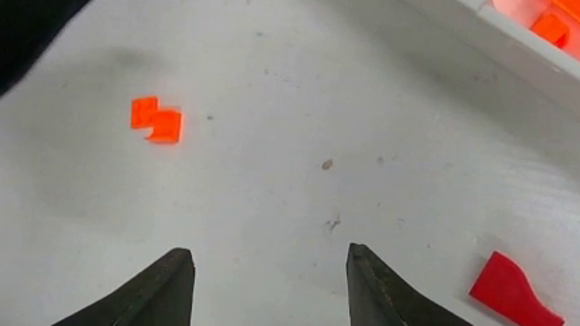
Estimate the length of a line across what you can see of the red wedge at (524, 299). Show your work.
Physical size ≈ 3.3 cm
Endpoints: (481, 272), (564, 325)
Size in pixels = sqrt((564 - 481)^2 + (325 - 272)^2) = 98 px
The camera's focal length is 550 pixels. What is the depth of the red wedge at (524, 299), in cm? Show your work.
Depth = focal length * physical size / size in pixels = 550 * 3.3 / 98 = 18.5 cm
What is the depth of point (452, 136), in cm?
22.7
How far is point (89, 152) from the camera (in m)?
0.313
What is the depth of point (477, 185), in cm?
21.9
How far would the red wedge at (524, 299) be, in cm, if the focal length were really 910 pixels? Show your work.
Depth = focal length * physical size / size in pixels = 910 * 3.3 / 98 = 30.6 cm
